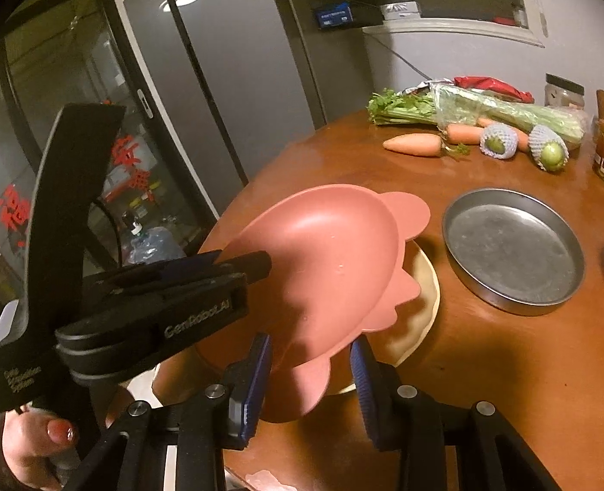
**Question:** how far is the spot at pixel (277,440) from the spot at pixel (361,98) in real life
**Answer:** Around 1.337 meters.

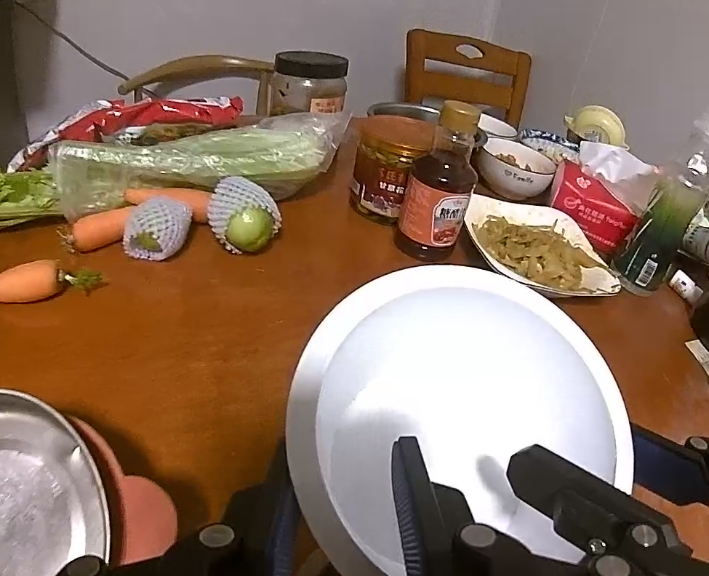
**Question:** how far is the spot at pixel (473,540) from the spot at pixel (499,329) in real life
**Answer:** Around 0.089 meters.

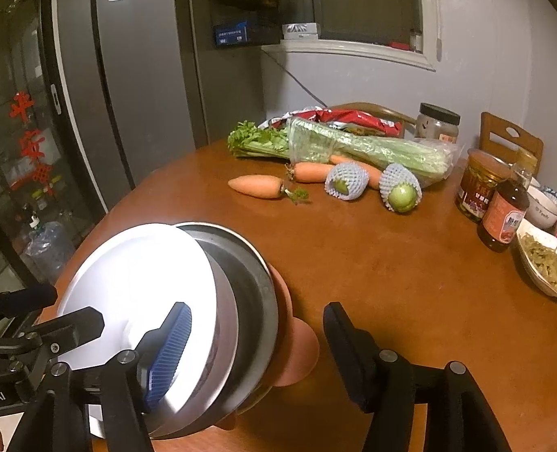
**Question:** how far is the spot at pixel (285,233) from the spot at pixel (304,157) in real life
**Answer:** Around 0.171 meters.

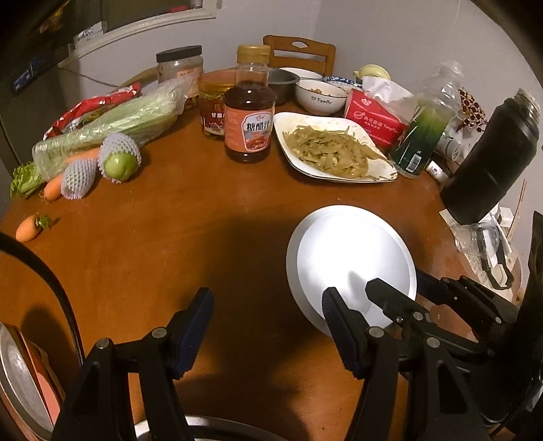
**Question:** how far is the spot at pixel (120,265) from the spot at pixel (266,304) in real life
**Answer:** Around 0.152 meters.

